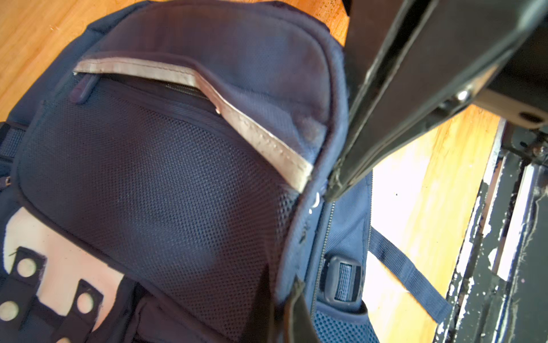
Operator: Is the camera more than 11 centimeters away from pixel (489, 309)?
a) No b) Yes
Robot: b) Yes
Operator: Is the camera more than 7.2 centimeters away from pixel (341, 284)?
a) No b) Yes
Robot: b) Yes
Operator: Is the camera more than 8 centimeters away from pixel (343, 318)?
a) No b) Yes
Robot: b) Yes
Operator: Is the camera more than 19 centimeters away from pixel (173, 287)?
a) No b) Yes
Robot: a) No
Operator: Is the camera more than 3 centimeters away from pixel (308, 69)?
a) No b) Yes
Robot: b) Yes
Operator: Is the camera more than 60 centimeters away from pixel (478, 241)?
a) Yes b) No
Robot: b) No
